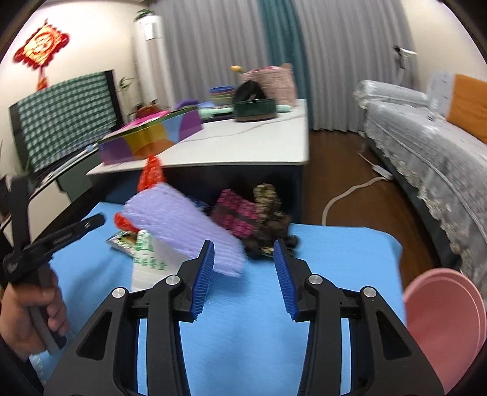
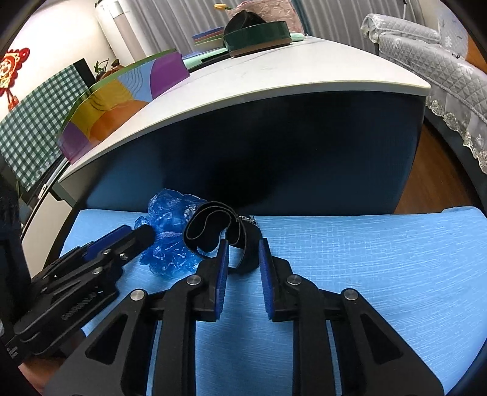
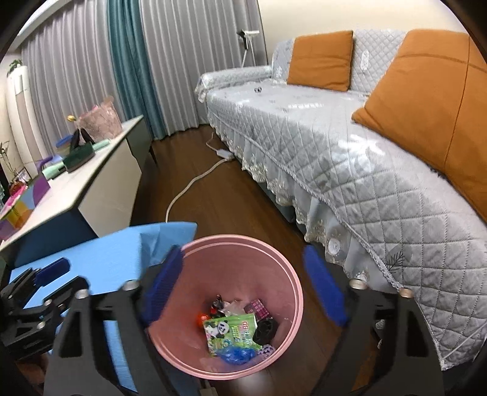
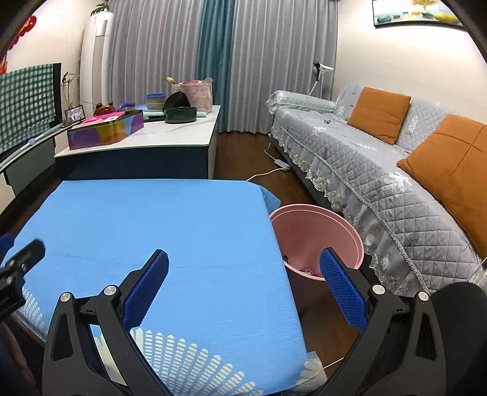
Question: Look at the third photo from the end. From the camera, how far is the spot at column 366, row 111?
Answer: About 70 millimeters from the camera.

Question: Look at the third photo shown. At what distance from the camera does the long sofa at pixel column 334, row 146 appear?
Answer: About 296 millimeters from the camera.

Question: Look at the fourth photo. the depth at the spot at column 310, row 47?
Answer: Roughly 1653 millimeters.

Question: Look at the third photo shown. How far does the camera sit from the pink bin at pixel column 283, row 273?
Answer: Approximately 283 millimeters.

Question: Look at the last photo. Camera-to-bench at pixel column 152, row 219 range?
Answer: It's 352 millimeters away.

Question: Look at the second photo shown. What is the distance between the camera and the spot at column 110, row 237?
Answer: Close to 139 millimeters.

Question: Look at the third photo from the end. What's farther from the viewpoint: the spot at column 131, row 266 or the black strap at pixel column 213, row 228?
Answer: The spot at column 131, row 266.

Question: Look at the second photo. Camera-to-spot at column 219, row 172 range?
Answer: Roughly 132 millimeters.

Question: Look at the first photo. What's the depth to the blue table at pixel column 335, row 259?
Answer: Estimated at 209 millimeters.

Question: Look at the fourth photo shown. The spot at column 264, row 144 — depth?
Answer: 1897 millimeters from the camera.

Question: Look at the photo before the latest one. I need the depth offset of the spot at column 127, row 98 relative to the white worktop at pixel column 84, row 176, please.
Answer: 1131 millimeters, approximately.

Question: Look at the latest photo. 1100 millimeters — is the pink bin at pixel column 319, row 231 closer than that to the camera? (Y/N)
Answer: Y.

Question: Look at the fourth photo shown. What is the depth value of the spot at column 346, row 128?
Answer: The spot at column 346, row 128 sits about 1100 millimeters away.

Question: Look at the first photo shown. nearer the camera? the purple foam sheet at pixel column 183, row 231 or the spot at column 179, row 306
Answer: The spot at column 179, row 306, by the look of it.

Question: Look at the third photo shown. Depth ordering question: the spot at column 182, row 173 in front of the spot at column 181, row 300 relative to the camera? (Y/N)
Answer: N.

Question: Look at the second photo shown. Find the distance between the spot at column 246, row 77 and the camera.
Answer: Depth: 111 millimeters.

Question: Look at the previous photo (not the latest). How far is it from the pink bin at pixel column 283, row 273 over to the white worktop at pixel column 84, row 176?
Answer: About 553 millimeters apart.

